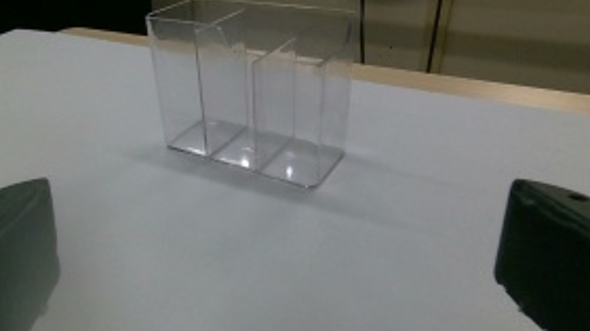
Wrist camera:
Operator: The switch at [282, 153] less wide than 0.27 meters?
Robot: No switch in view, so I can't say.
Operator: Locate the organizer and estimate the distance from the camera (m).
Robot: [247, 91], 0.29 meters
